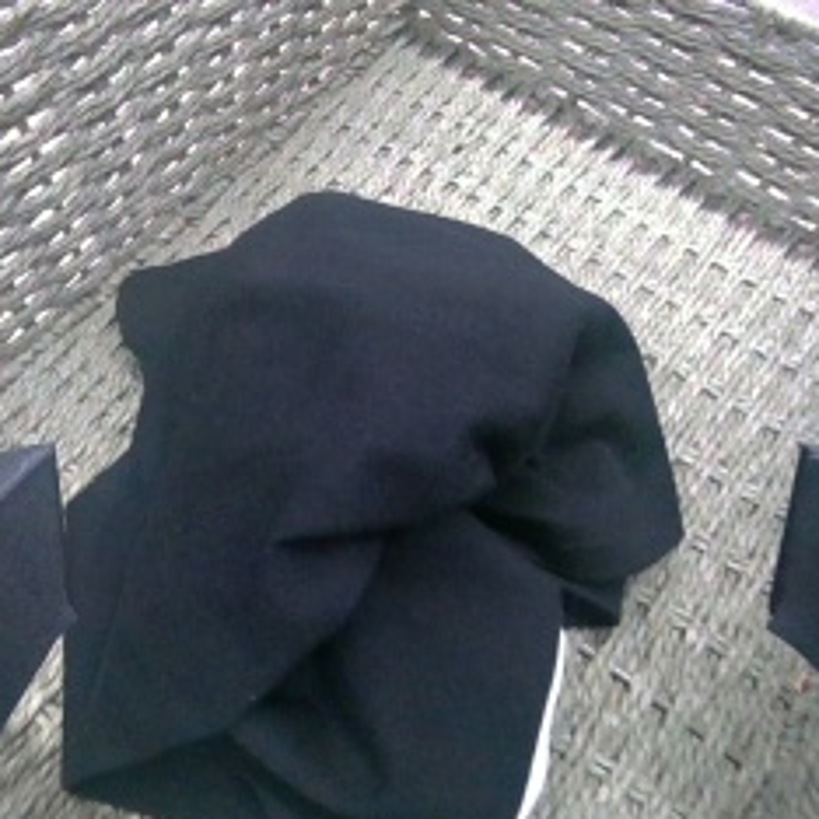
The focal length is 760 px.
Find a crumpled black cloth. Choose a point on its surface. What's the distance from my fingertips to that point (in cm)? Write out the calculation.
Where the fingertips would meet: pixel (412, 463), depth ≈ 11.2 cm
Crumpled black cloth: pixel (365, 509), depth ≈ 13.7 cm
Forward = object depth - fingertip depth = 13.7 - 11.2 = 2.5 cm
Right of the fingertips ≈ -0.6 cm
Down from the fingertips ≈ 1.0 cm
Total distance = √(forward² + right² + down²) = √(2.5² + (-0.6)² + 1.0²) = 2.8 cm
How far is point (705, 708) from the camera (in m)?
0.207
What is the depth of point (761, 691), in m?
0.209
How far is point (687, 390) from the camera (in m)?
0.251
